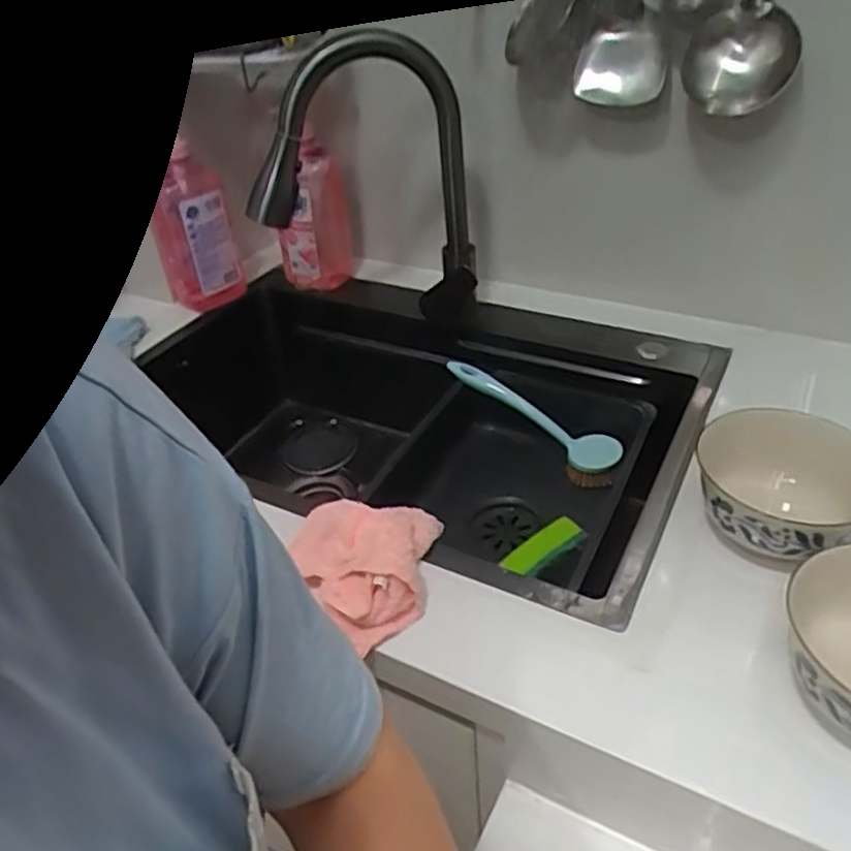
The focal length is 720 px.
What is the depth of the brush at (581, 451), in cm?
87.6
